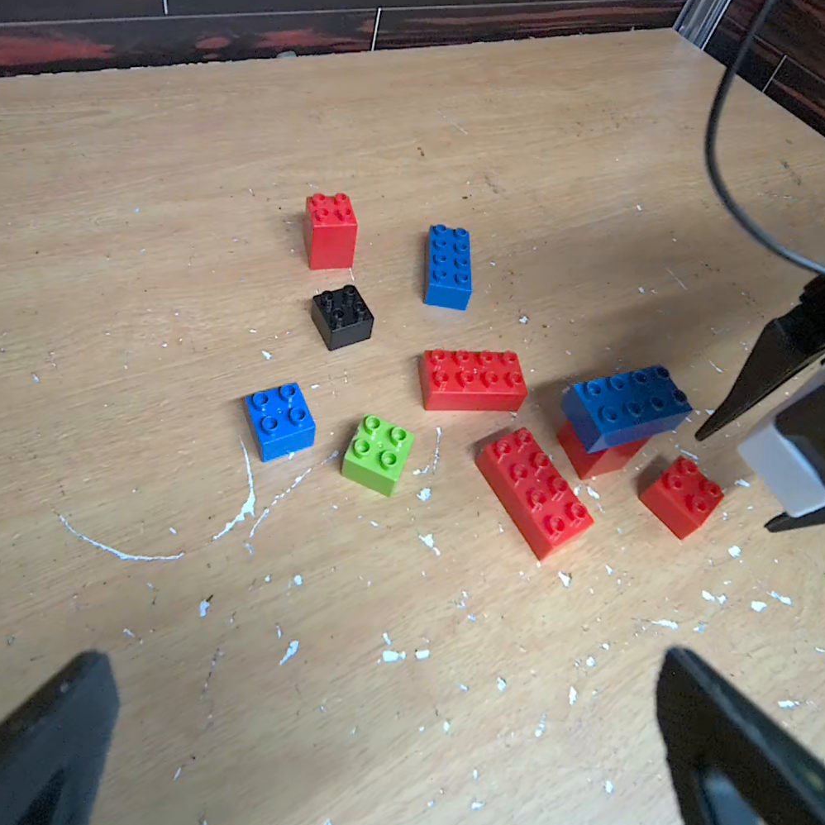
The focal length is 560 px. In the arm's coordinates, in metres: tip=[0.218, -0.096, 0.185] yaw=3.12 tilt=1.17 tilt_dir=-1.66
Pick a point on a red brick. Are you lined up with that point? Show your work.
Red brick: pixel (598, 461)
Spot straight below the gripper: (304, 782)
Gap right in the image ≈ 0.159 m
Gap up in the image ≈ 0.141 m
Image right, in the arm's axes = (cos(yaw), sin(yaw)) = (cos(3.12), sin(3.12)) = (-1.000, 0.022)
Image up, in the arm's axes = (-sin(yaw), cos(yaw)) = (-0.022, -1.000)
Move = gap right × image right + gap up × image up = 0.159 × (-1.000, 0.022) + 0.141 × (-0.022, -1.000) = (-0.162, -0.138) m
Goal = tip + move = (0.218, -0.096) + (-0.162, -0.138) = (0.056, -0.234) m
Length of the move = √((-0.162)² + (-0.138)²) = 0.213 m
Lined up (within 0.02 m)? 0.213 ≥ 0.02, so no
